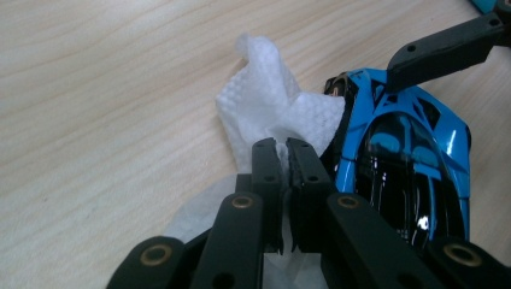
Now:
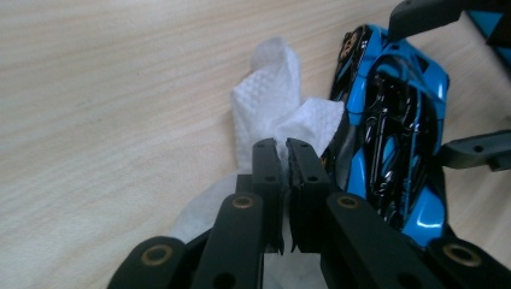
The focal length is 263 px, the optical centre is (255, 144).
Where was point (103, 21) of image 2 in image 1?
out of view
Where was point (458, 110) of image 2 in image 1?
[484, 154]
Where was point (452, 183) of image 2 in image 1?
hidden
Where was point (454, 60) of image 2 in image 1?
[473, 84]
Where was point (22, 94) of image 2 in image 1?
out of view
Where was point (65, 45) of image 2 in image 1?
out of view
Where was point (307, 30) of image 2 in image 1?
hidden
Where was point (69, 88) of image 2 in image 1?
out of view
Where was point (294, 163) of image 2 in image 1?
on the gripper
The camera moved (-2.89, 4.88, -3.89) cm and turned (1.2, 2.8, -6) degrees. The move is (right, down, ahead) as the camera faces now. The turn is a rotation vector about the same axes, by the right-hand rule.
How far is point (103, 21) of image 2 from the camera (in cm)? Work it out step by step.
In image 1: out of view, so can't triangulate
Estimated depth ≈ 13.6 cm
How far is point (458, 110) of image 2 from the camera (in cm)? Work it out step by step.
In image 1: (484, 154)
Lens distortion: small
With the camera's turn undone = (484, 154) rotated by (-1.2, -2.8, 6) degrees = (460, 181)
Disparity in y = 181 - 110 = 71 px
Pixels from centre = 181 - 144 = 37 px
Depth = (focal length * move down - pixels from centre * move ahead) / disparity = (263 * 4.88 - 37 * (-3.89)) / 71 = (1283.44 - (-143.93)) / 71 = 1427.37 / 71 = 20.1 cm
